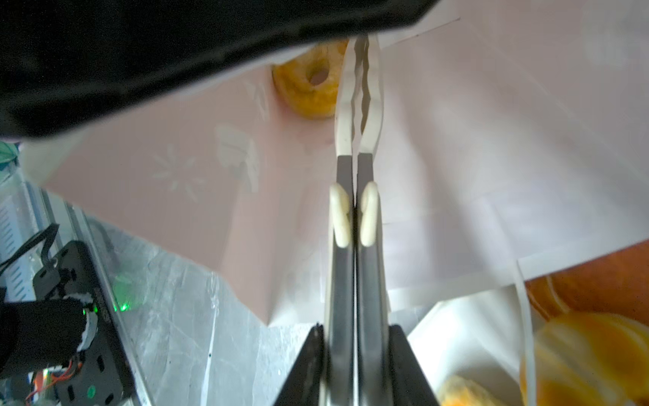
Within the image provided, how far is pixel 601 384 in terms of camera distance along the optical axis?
10.5 cm

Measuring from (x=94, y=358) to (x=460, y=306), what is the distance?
0.377 metres

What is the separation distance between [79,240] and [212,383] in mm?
264

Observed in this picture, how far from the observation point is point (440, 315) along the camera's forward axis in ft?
0.668

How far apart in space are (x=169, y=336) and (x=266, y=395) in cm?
12.7

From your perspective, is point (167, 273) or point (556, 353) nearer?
point (556, 353)

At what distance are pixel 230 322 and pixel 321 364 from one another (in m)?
0.227

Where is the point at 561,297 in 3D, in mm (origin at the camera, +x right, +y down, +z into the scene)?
(152, 57, 149)

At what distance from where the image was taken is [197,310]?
0.293 m

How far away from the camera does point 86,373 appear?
306 millimetres

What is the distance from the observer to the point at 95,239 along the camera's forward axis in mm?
372

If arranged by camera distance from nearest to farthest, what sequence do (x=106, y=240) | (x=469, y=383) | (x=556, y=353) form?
(x=556, y=353) < (x=469, y=383) < (x=106, y=240)

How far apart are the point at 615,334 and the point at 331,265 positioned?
146mm

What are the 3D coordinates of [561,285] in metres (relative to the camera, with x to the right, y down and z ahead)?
(0.150, 0.049, 0.147)

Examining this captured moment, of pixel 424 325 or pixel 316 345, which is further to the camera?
pixel 424 325

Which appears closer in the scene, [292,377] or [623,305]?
[292,377]

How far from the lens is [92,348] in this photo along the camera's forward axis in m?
0.312

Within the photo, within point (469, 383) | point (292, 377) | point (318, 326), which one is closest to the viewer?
point (292, 377)

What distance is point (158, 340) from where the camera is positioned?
0.302 m

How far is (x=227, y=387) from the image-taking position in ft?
0.854

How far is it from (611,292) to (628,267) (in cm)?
1.8

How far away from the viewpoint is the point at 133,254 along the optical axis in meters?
0.344

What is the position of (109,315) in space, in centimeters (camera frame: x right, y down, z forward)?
(-24.4, 12.0, 32.9)
